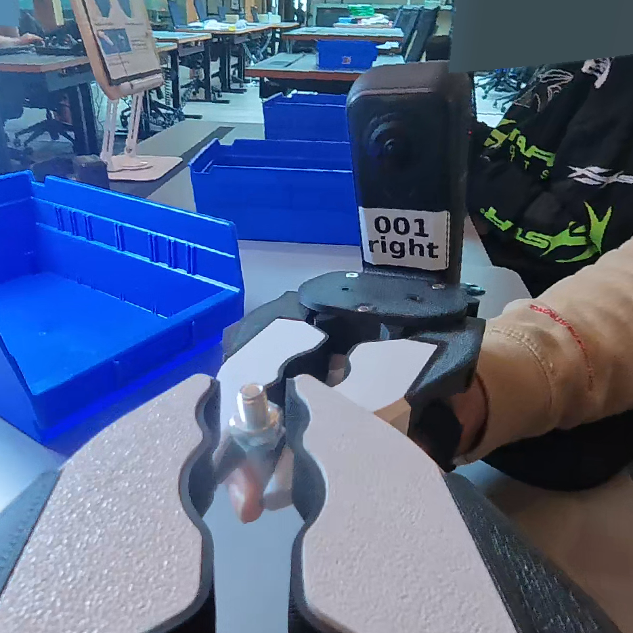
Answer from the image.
[request] Tell me whether the point at (37,69) is closer to the camera than the point at (110,164). (yes/no)
[reply] no
[request] I'd like the distance from the camera to the point at (164,610). Use cm.
[reply] 6.3
[request] How far is the point at (469,374) to the point at (110,164), in cm?
[reply] 113.4
[request] Give me the range from the camera to the point at (469,374). Use cm.
[reply] 20.0
[request] For this image, is the point at (408,620) less than 5 centimetres away from the camera? (yes/no)
[reply] no
[request] How far does the point at (453,580) sit from the point at (571,206), in cm?
[reply] 93.7
[request] How much is the distance from the point at (408,620) to the point at (37,69), in cm?
[reply] 334.6
[request] What's the camera depth reading for the point at (453,580), in cm?
[reply] 7.3
